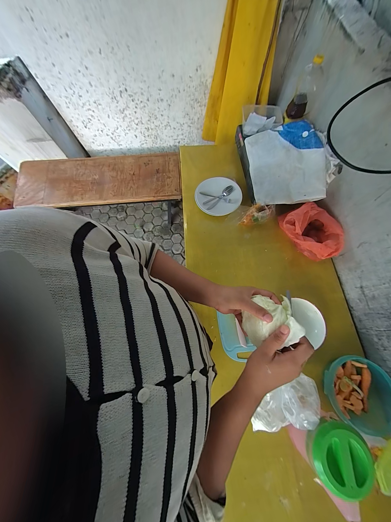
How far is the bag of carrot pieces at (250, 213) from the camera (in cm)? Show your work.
Opposite edges: (229, 214), (274, 214)
True span ≈ 18.5 cm
Apparent span = 274 - 229 = 45 px
Focal length ≈ 180 px
Distance = focal length * true span / apparent span = 180 * 18.5 / 45 = 74.0 cm
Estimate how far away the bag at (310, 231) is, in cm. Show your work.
Opposite edges: (296, 208), (335, 256)
True span ≈ 25.0 cm
Apparent span = sqrt((335 - 296)^2 + (256 - 208)^2) = 62 px
Distance = focal length * true span / apparent span = 180 * 25.0 / 62 = 72.6 cm
